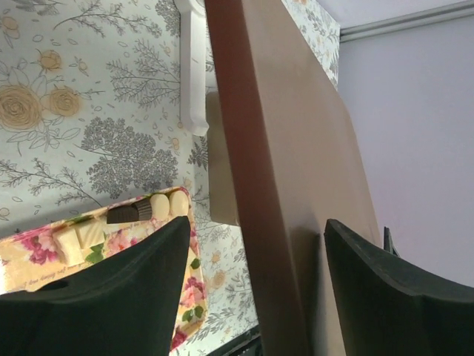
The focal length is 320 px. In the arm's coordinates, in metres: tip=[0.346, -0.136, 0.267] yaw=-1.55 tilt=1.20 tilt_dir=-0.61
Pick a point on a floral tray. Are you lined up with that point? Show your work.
Floral tray: at (24, 255)
Going straight down, the gripper lands at: (258, 221)
Gap right in the image: about -0.004 m
Gap up in the image: about -0.052 m
Image right, in the arm's axes = (cos(yaw), sin(yaw)) = (cos(-1.55), sin(-1.55)) = (0.021, -1.000)
Image up, in the arm's axes = (-sin(yaw), cos(yaw)) = (1.000, 0.021)
Move = gap right * image right + gap up * image up = -0.004 * (0.021, -1.000) + (-0.052) * (1.000, 0.021) = (-0.052, 0.003) m
Goal = tip + move = (0.346, -0.136) + (-0.052, 0.003) = (0.294, -0.133) m
Length of the move = sqrt((-0.052)^2 + 0.003^2) = 0.052 m
Lined up (within 0.02 m)? 0.052 >= 0.02, so no
